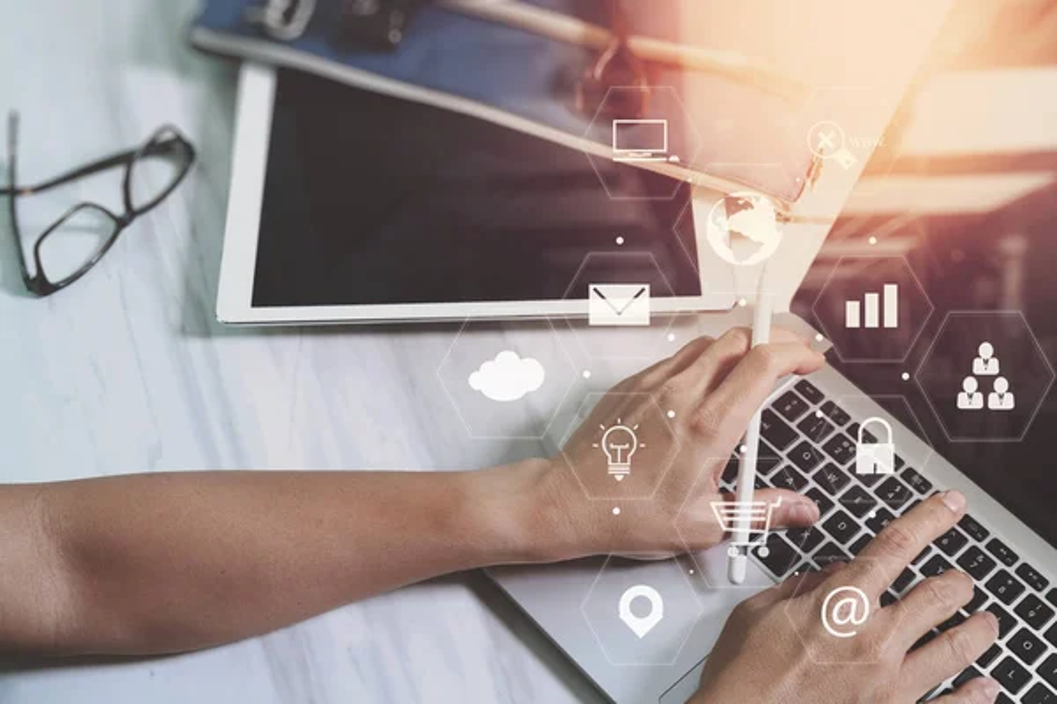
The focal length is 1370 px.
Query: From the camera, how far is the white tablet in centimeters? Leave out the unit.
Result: 80.6
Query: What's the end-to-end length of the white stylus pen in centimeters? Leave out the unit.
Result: 16.8
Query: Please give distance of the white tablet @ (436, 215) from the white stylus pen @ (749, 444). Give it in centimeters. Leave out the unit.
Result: 22.8
